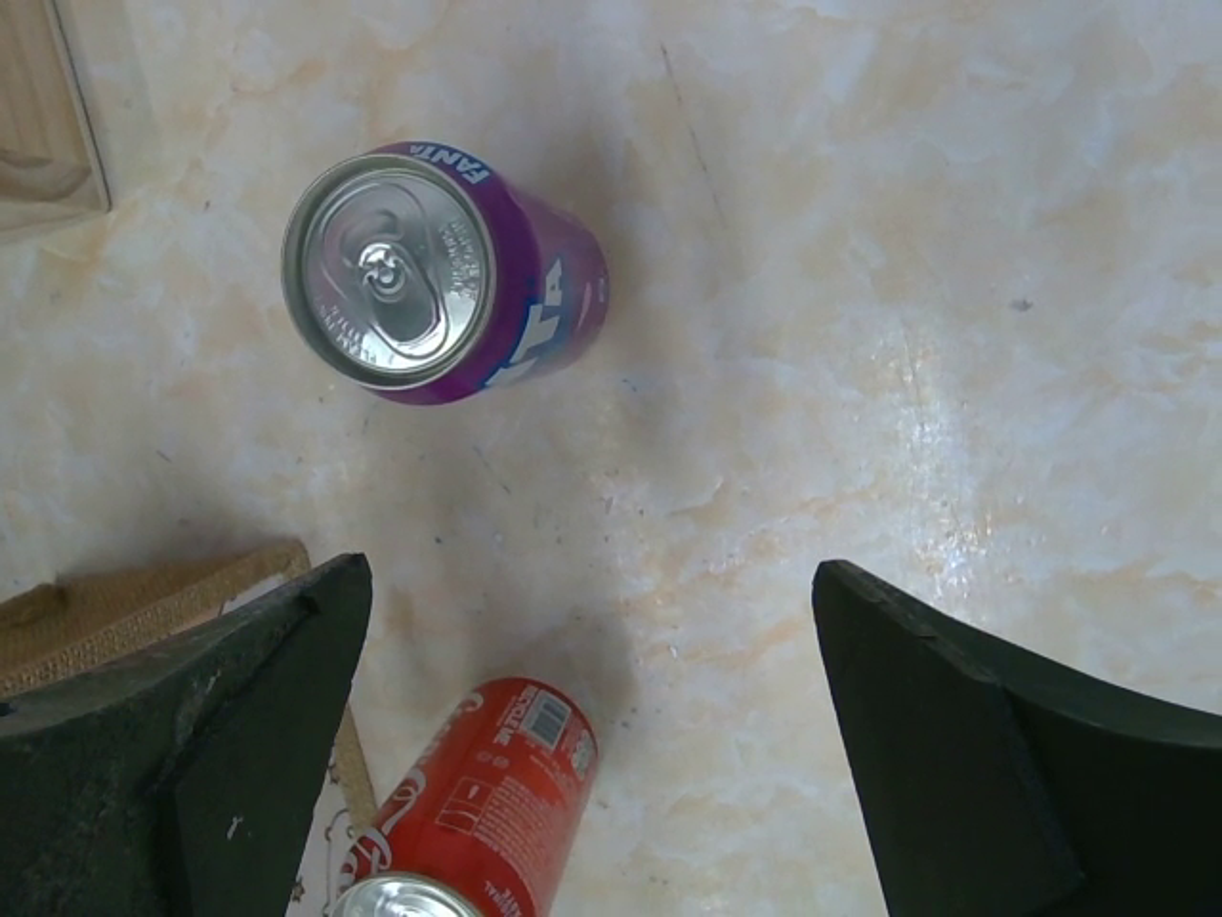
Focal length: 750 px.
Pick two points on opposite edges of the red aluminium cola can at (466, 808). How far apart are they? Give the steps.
True size ≈ 6.1 cm
Edge pixels: (399, 786), (571, 843)
Apparent size = sqrt((571 - 399)^2 + (843 - 786)^2) = 181 px
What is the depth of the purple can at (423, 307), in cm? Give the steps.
True size ≈ 5.9 cm
Edge pixels: (374, 388), (501, 179)
Apparent size = sqrt((501 - 374)^2 + (388 - 179)^2) = 245 px
Depth = focal length * true size / apparent size = 750 * 5.9 / 245 = 18.1 cm
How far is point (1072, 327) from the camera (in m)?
0.253
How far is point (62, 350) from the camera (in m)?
0.328
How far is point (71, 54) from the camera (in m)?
0.300
